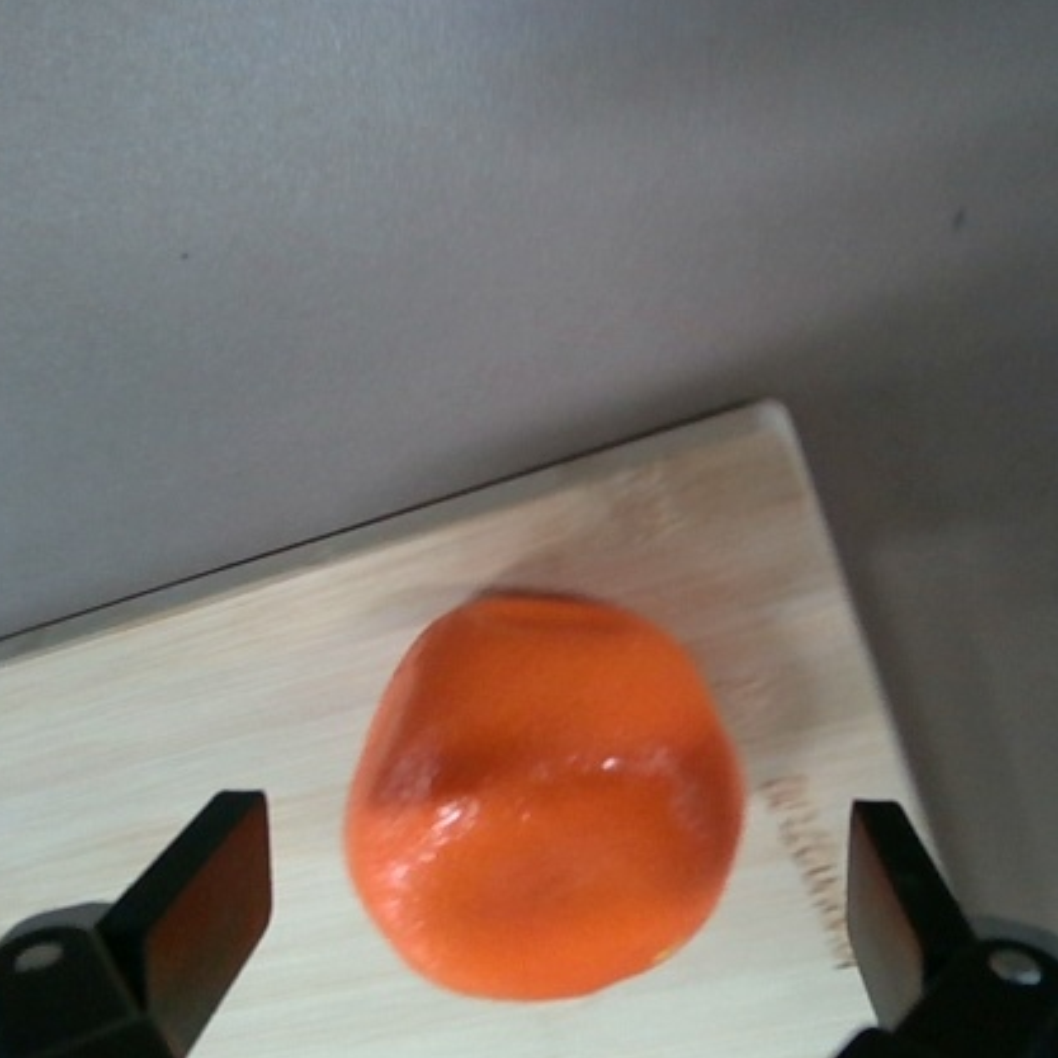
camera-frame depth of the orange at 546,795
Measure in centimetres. It's about 16.1 centimetres away.
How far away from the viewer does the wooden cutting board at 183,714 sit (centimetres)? 23.0 centimetres or so.
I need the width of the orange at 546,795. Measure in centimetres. That'd be about 7.1 centimetres.
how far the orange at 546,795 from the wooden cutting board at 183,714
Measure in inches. Around 4.5 inches, point to point.
